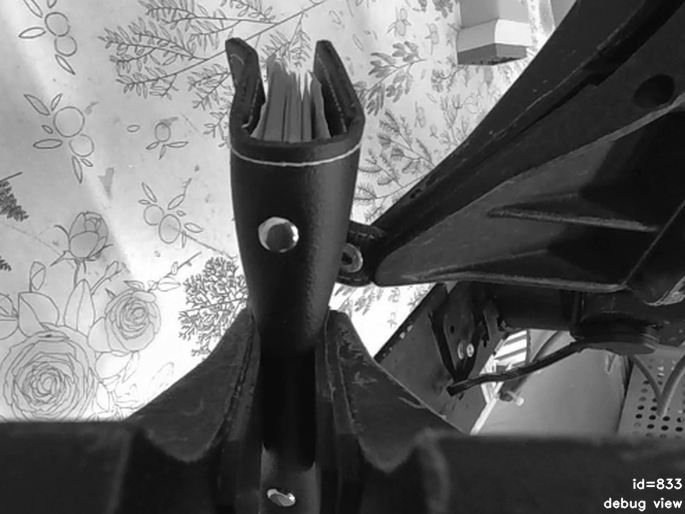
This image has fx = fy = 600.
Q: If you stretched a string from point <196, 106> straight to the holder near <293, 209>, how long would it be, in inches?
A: 7.5 inches
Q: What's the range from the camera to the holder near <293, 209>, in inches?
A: 3.9 inches
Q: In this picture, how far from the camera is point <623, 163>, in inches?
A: 6.5 inches
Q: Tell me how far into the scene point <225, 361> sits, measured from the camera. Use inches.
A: 4.1 inches
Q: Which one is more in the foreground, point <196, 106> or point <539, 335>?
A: point <196, 106>
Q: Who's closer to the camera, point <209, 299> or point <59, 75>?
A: point <59, 75>
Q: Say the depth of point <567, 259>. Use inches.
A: 7.1 inches
